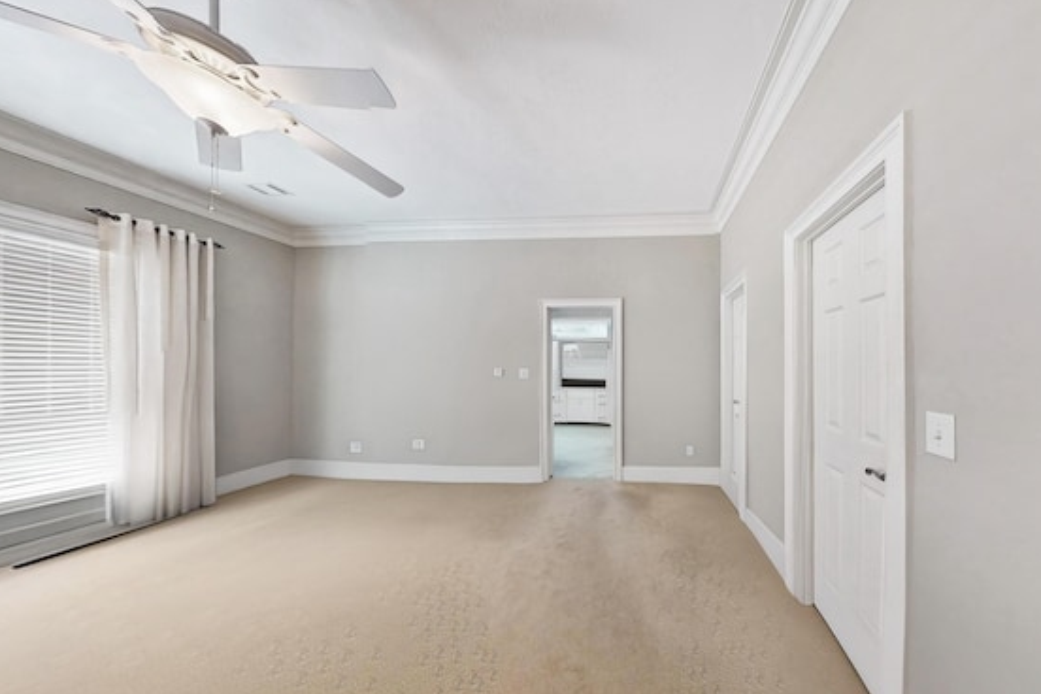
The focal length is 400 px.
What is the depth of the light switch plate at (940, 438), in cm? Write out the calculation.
Edge pixels: (940, 412), (940, 457)
Real span: about 11.8 cm
Apparent span = 457 - 412 = 45 px
Distance from the camera = focal length * real span / apparent span = 400 * 11.8 / 45 = 104.9 cm
